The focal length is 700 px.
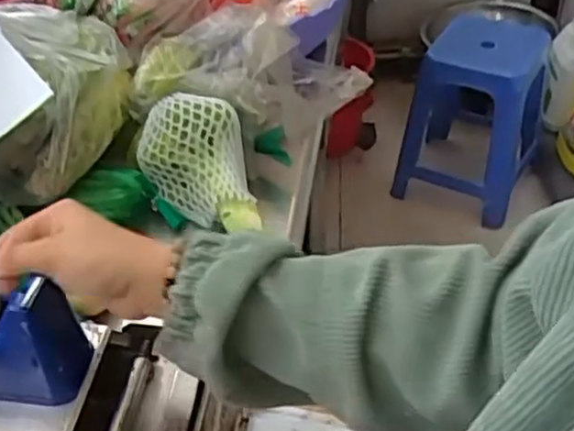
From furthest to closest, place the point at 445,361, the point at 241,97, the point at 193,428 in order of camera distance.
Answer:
the point at 241,97, the point at 193,428, the point at 445,361

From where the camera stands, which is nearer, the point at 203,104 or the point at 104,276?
the point at 104,276

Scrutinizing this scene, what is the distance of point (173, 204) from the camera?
81.7 cm

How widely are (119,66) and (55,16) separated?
0.301 feet

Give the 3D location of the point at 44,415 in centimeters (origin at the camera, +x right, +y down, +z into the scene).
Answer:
(-18.6, 15.4, 51.5)

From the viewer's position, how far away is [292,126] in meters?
0.936

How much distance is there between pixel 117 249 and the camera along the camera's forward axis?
422mm

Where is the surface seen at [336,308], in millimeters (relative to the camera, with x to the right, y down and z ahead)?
(28, 54, 408)

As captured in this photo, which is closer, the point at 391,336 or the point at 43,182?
the point at 391,336

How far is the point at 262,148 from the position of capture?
0.876 m

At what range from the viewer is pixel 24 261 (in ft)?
1.408

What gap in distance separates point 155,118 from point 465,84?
119.9 centimetres

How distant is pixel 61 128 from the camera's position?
0.770 m

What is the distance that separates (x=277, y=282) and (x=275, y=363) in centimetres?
6.0

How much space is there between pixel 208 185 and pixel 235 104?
0.424 feet

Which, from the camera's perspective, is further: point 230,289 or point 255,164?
point 255,164

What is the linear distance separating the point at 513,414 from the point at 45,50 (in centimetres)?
65.9

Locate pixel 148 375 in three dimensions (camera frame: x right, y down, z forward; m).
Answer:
(-0.112, 0.129, 0.548)

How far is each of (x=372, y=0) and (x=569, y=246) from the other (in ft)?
6.916

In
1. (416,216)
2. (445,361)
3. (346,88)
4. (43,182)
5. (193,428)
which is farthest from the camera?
(416,216)

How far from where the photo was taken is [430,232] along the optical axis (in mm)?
2191

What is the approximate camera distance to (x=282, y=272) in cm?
42.5

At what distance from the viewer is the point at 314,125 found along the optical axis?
0.951m
